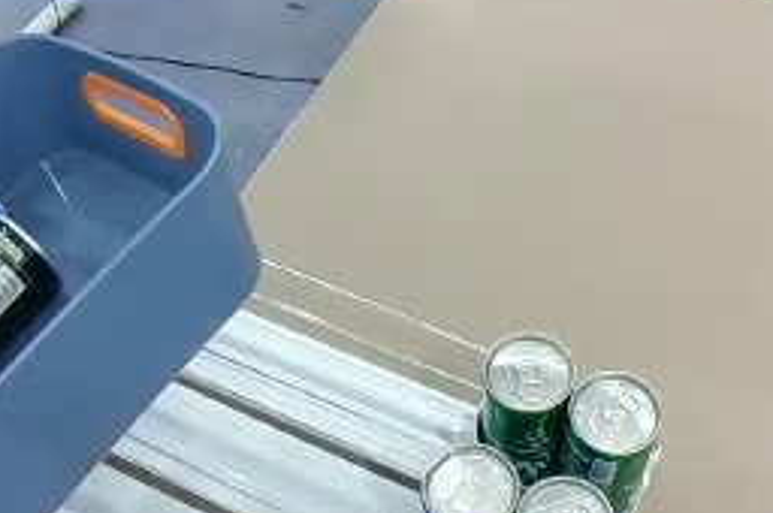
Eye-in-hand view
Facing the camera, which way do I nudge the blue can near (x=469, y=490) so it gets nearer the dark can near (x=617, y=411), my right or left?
left
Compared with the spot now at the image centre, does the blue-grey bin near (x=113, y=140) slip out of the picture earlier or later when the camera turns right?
earlier
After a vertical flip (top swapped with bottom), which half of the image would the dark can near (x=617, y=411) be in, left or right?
right
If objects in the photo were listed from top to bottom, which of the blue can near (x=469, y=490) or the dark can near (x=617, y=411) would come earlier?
the dark can
